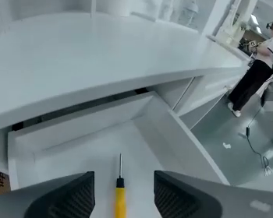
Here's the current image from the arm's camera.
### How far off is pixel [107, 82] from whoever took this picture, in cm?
11.9cm

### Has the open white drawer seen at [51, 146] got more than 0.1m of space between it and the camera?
yes

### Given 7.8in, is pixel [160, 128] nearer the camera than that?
no

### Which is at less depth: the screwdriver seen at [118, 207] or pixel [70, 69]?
pixel [70, 69]

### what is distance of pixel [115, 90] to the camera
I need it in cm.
12.8cm

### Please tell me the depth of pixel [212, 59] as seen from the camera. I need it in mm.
281mm

